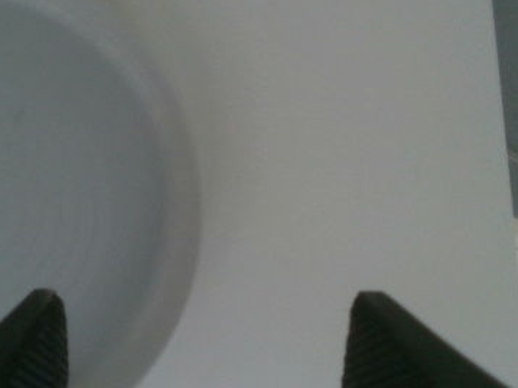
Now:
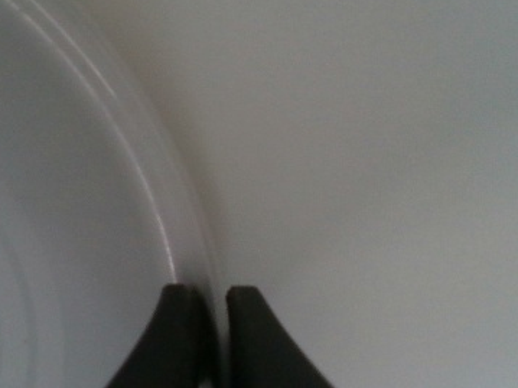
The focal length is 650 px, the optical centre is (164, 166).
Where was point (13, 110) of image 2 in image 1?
[75, 57]
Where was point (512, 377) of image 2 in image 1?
[329, 191]
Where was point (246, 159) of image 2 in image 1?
[189, 78]
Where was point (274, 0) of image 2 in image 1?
[198, 3]
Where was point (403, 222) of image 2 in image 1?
[266, 109]
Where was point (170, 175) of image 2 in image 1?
[153, 88]
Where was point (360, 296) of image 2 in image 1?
[249, 150]
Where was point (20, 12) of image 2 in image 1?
[81, 9]
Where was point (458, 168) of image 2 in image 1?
[288, 80]
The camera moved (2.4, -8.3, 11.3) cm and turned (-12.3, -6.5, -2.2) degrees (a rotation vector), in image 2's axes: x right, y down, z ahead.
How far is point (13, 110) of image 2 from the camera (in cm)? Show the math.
In image 1: (75, 57)
Lens distortion: small
Corrected for the turn = (75, 57) rotated by (12.3, 6.5, 2.2) degrees = (154, -95)
Disparity in y = -95 - 110 = -205 px
Pixels from centre = -95 - 166 = -261 px
Depth = (focal length × move down - pixels from centre × move ahead) / disparity = (650 × (-8.3) - (-261) × 11.3) / (-205) = (-5395 - (-2949.3)) / (-205) = -2445.7 / (-205) = 11.9 cm
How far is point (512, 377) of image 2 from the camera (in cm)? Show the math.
In image 1: (329, 191)
Lens distortion: small
Corrected for the turn = (329, 191) rotated by (12.3, 6.5, 2.2) degrees = (415, 57)
Disparity in y = 57 - 377 = -320 px
Pixels from centre = 57 - 166 = -109 px
Depth = (focal length × move down - pixels from centre × move ahead) / disparity = (650 × (-8.3) - (-109) × 11.3) / (-320) = (-5395 - (-1231.7)) / (-320) = -4163.3 / (-320) = 13.0 cm
